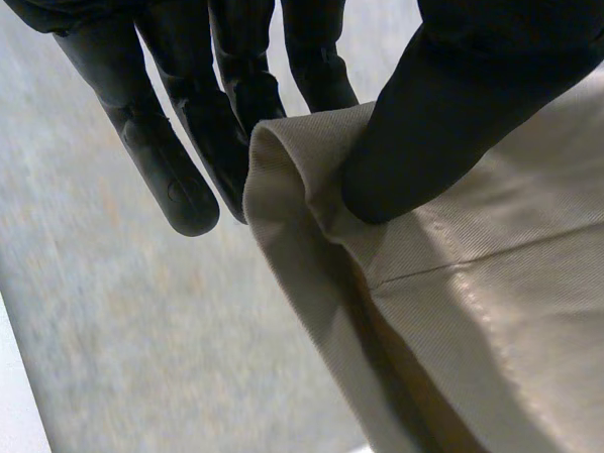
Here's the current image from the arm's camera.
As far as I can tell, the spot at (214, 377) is 0.719 m from the camera.
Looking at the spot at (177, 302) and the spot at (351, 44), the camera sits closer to the spot at (177, 302).
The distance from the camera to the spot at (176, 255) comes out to 0.736 m.
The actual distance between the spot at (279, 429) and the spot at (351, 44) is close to 0.787 m.
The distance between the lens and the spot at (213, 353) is 0.724 m.
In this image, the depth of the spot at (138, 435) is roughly 0.687 m.
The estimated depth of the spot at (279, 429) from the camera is 0.725 m.
